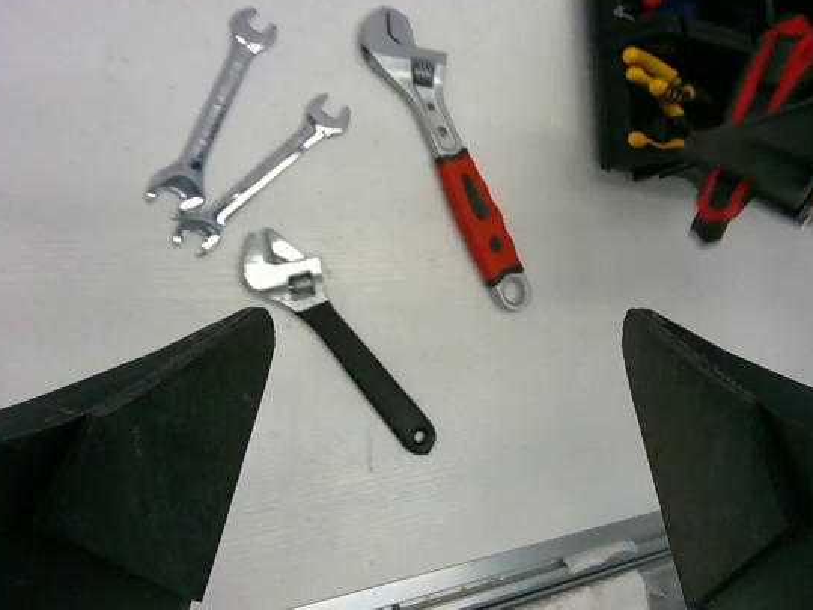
If this photo were printed on thin paper and held up to a light, would the red-handled adjustable wrench near x=411, y=68 look to the right or left of the longer silver wrench near x=181, y=176 when seen from the back?
=> left
In the camera's view, which direction should the gripper travel to get farther from the shorter silver wrench near x=204, y=222, right or left?
=> right
Would cropping away the left half of this picture keep the longer silver wrench near x=181, y=176 in view?
=> no
Which image direction, right or left, takes a centred tool away from the shorter silver wrench near x=204, y=222?
=> right
